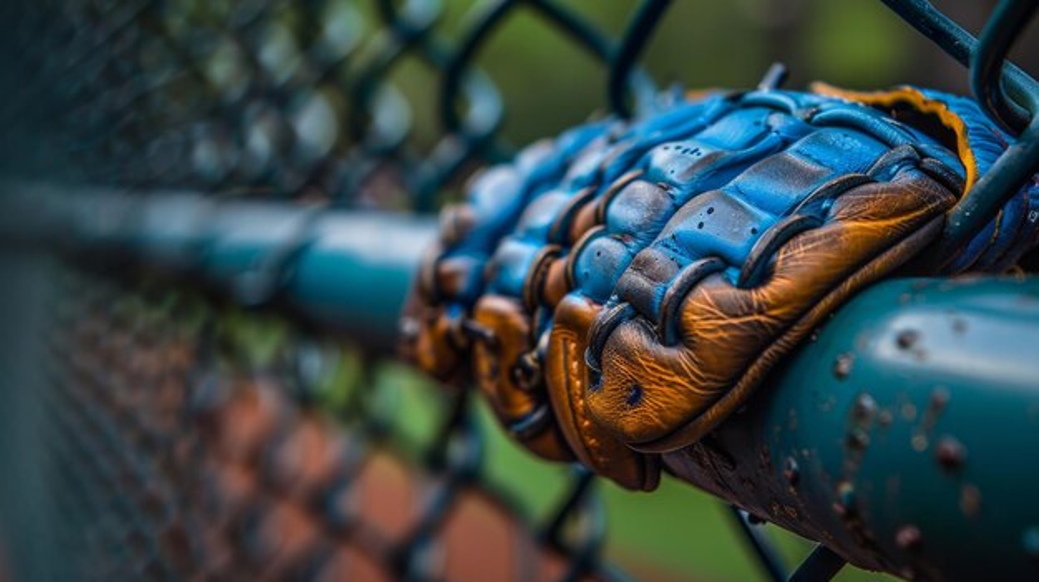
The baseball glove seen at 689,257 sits 52.4 cm from the camera.
